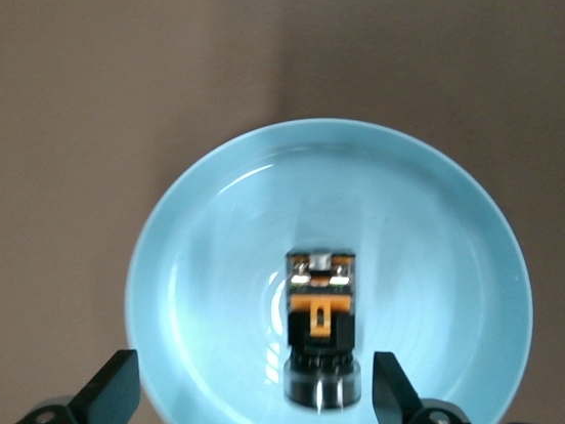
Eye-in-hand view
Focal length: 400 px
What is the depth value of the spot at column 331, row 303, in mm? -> 167
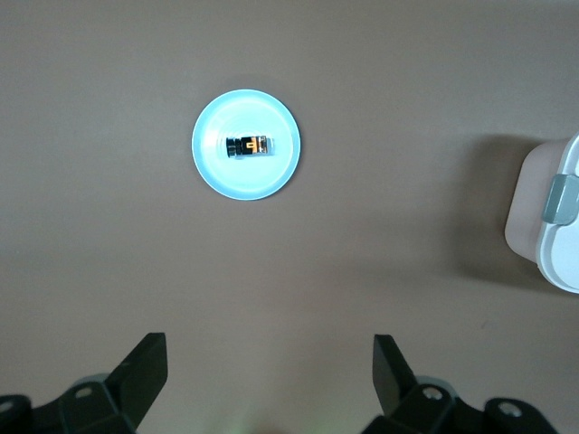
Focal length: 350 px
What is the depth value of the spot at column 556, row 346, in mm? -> 637
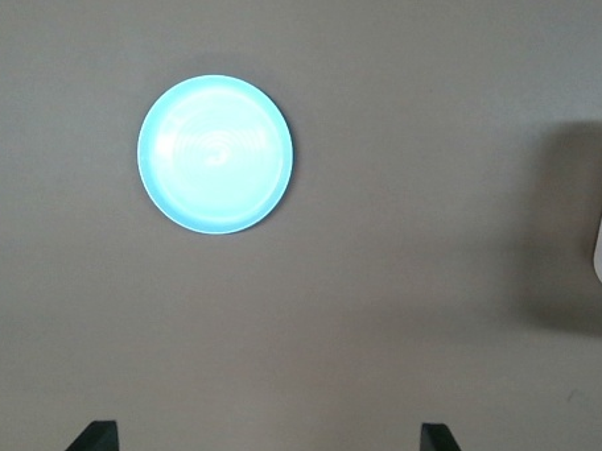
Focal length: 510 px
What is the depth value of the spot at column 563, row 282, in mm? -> 622
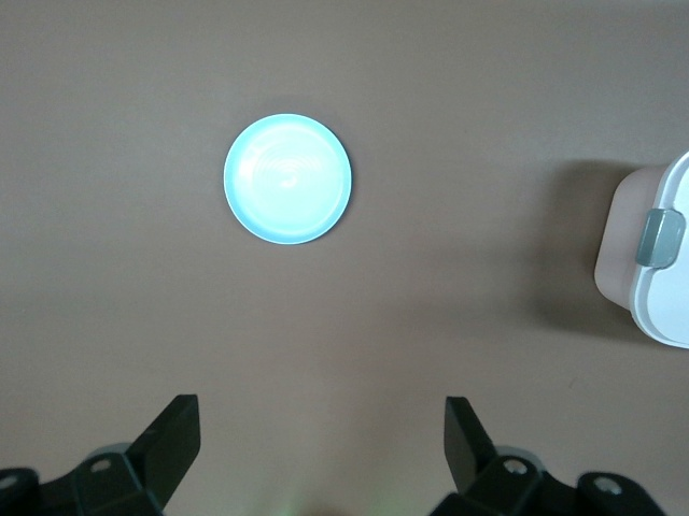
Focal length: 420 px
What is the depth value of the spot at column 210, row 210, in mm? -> 626
